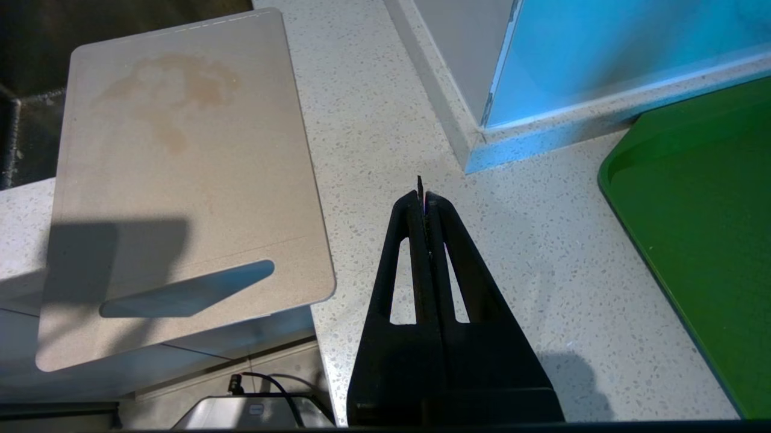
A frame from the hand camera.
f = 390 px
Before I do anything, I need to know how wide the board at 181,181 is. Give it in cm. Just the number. 25.8
